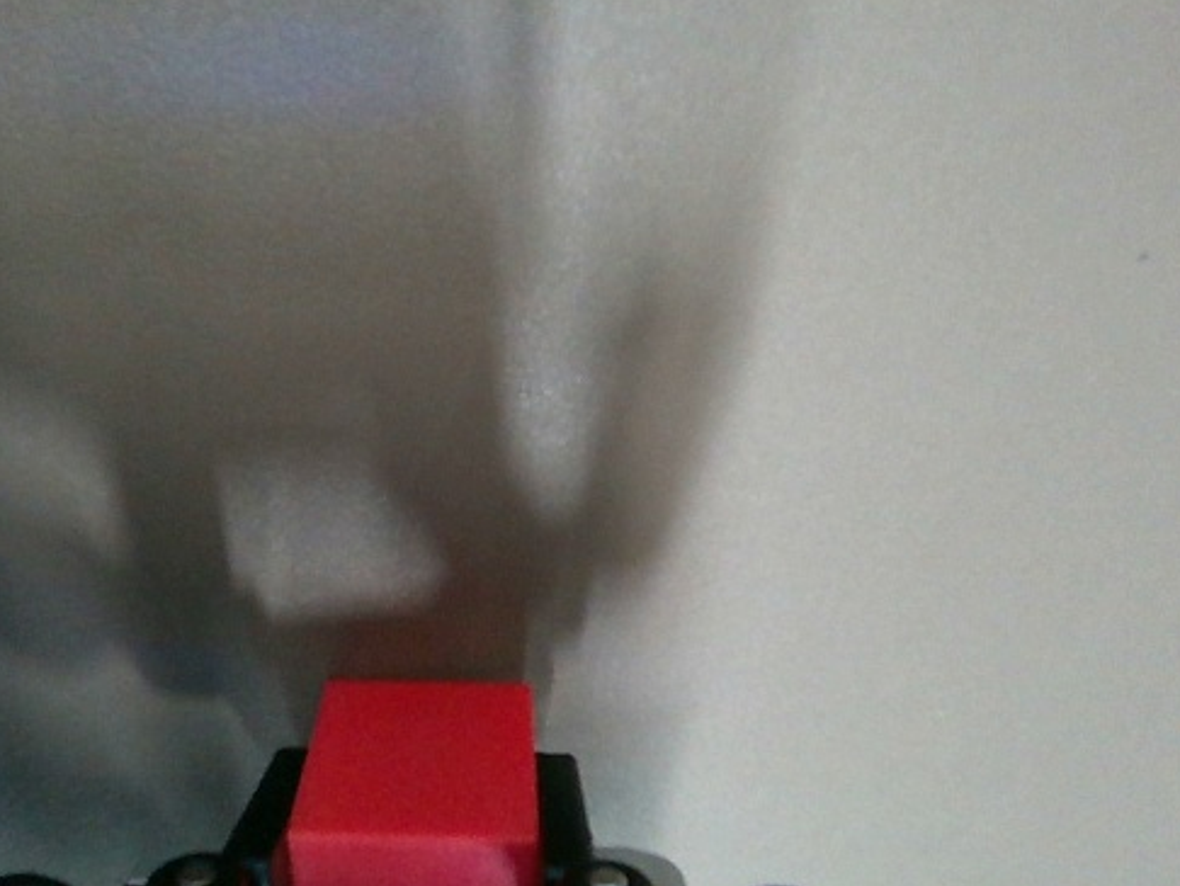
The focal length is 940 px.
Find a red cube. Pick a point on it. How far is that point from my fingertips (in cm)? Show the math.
Where the fingertips would meet: at (424, 846), depth ≈ 16.4 cm
Red cube: at (413, 833), depth ≈ 13.0 cm
Forward = object depth - fingertip depth = 13.0 - 16.4 = -3.4 cm
Right of the fingertips ≈ 0.1 cm
Down from the fingertips ≈ -1.5 cm
Distance = √(forward² + right² + down²) = √((-3.4)² + 0.1² + (-1.5)²) = 3.7 cm
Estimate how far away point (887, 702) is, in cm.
17.7
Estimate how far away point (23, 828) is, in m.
0.174
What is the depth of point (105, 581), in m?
0.146
